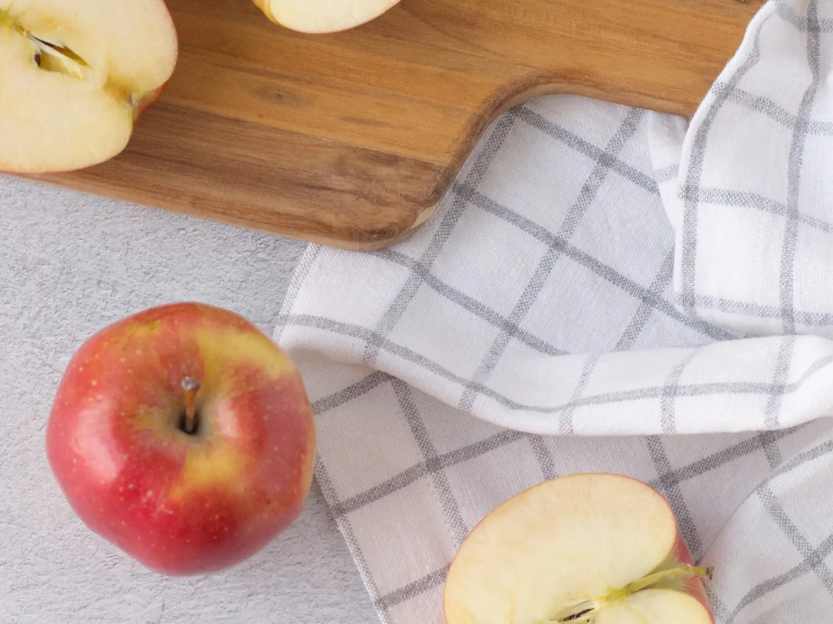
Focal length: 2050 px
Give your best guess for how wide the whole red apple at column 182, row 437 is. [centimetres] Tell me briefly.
Around 7.1 cm, I'd say.
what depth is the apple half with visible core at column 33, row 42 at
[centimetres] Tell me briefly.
Its depth is about 55.3 cm.
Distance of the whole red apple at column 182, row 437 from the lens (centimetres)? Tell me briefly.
That's 53.6 cm.
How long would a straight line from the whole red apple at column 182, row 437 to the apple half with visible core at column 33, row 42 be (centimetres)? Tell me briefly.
11.4 cm
